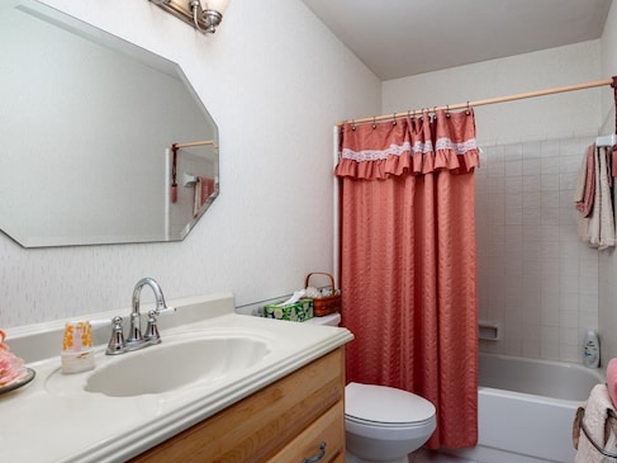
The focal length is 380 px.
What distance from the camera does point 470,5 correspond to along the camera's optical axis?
1.96m

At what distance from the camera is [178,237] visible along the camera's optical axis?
53.0 inches

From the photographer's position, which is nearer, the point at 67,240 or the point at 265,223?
the point at 67,240

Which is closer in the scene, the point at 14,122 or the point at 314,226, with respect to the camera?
the point at 14,122

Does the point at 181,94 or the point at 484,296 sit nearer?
the point at 181,94

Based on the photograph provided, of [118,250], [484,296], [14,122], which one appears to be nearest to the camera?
[14,122]

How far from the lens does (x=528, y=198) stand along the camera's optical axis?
95.1 inches

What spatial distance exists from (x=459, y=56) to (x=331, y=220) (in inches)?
58.0

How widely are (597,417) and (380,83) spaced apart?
2627 mm

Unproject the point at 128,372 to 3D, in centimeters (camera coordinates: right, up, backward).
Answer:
(-44, -35, -100)

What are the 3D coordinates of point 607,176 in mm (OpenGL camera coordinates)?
(1485, 271, -1741)

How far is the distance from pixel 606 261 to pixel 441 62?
168cm

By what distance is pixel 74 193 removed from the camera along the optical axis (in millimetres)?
1106

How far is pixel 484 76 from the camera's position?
2572 millimetres

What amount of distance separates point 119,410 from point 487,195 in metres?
2.53

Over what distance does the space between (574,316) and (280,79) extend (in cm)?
227

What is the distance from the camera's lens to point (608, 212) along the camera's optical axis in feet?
5.69

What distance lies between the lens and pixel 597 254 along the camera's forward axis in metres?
2.21

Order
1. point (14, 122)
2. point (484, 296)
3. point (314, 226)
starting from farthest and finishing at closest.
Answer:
1. point (484, 296)
2. point (314, 226)
3. point (14, 122)

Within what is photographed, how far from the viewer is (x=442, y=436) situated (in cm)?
185

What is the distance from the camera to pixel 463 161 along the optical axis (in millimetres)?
1839

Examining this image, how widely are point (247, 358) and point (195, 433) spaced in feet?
1.39

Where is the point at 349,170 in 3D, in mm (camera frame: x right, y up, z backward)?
(239, 348, -2149)
